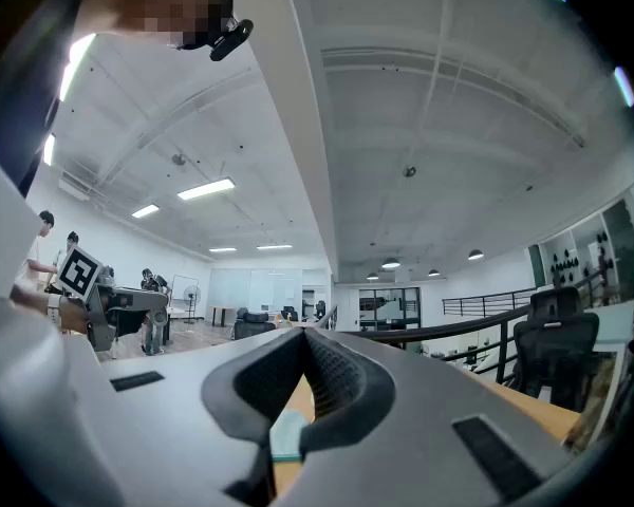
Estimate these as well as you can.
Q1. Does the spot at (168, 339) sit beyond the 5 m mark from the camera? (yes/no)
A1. no

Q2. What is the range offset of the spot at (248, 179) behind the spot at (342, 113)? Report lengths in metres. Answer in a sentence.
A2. That's about 1.23 m.

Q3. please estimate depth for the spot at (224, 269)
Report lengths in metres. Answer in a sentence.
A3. It's about 6.04 m away.

